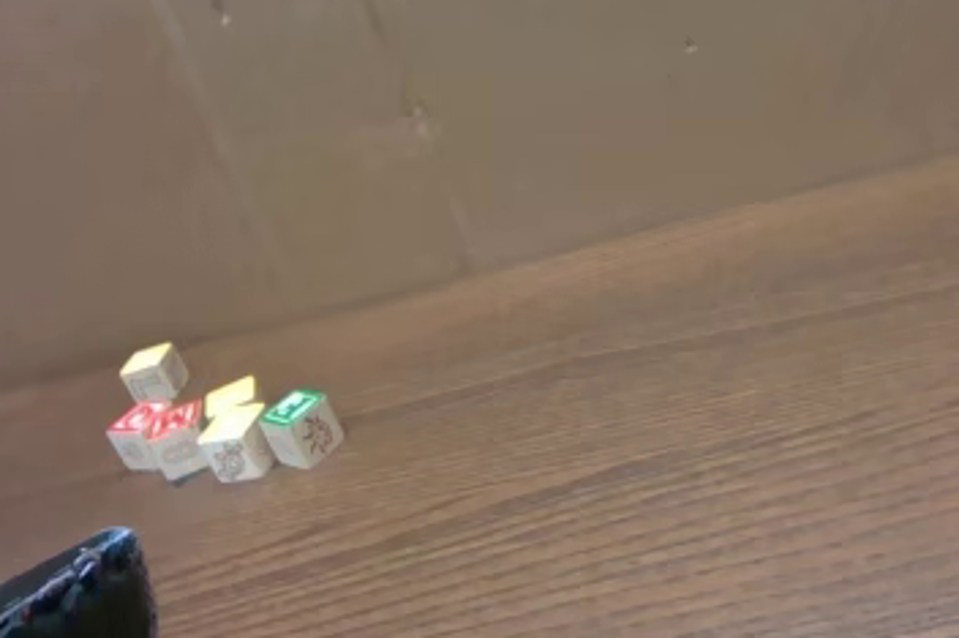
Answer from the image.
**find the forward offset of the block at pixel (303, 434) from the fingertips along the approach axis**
The axial distance from the jaws to the block at pixel (303, 434) is 32.5 cm.

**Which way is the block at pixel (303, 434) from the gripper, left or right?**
In the photo, the block at pixel (303, 434) is found to the left of the gripper.

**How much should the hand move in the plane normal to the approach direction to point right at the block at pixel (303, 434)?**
To line the gripper up with the block at pixel (303, 434) in its own frame, it should move 14.9 cm left and 21.8 cm down.

